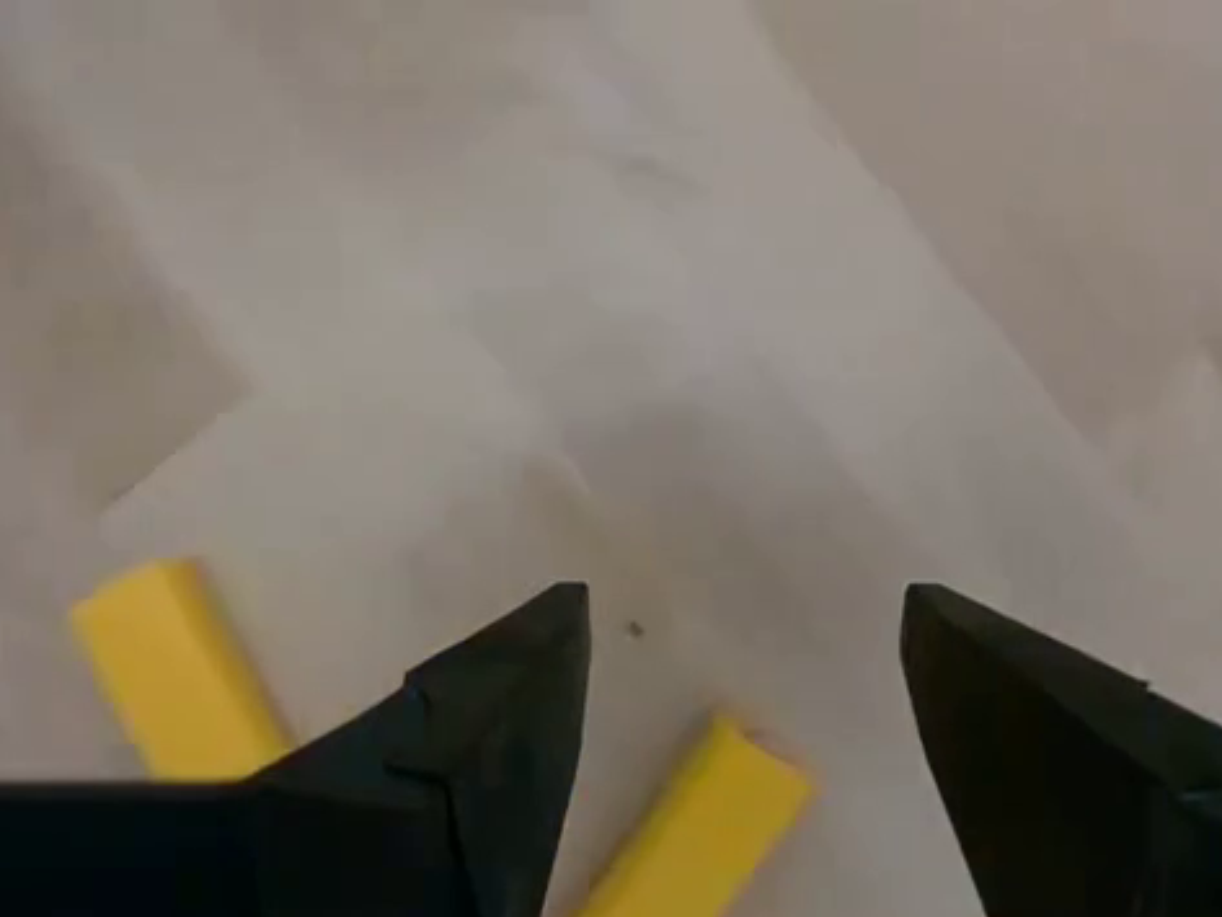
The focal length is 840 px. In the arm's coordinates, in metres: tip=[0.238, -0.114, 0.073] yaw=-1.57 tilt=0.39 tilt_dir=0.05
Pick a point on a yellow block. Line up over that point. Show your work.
Yellow block: at (174, 675)
Where the gripper would land: (731, 562)
Offset right in the picture ≈ -0.118 m
Offset up in the picture ≈ -0.024 m
Picture right, in the arm's axes = (cos(yaw), sin(yaw)) = (cos(-1.57), sin(-1.57)) = (0.001, -1.000)
Picture up, in the arm's axes = (-sin(yaw), cos(yaw)) = (1.000, 0.001)
Move = offset right * picture right + offset up * picture up = -0.118 * (0.001, -1.000) + (-0.024) * (1.000, 0.001) = (-0.024, 0.118) m
New position = tip + move = (0.238, -0.114) + (-0.024, 0.118) = (0.214, 0.004) m
Length of the move = sqrt((-0.024)^2 + 0.118^2) = 0.120 m
Lined up before moving (within 0.02 m)? 0.120 >= 0.02, so no
